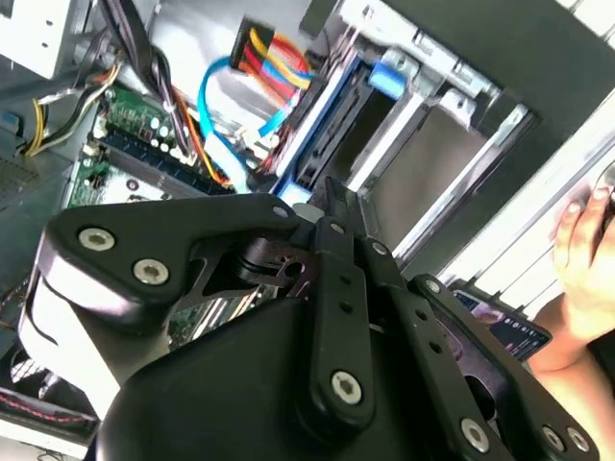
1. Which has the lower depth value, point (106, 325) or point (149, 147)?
point (106, 325)
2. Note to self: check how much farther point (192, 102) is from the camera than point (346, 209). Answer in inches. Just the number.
7.6
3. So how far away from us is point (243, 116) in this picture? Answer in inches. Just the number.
13.4
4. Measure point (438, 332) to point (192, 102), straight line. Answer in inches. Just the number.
12.2
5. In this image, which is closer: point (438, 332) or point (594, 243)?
point (438, 332)
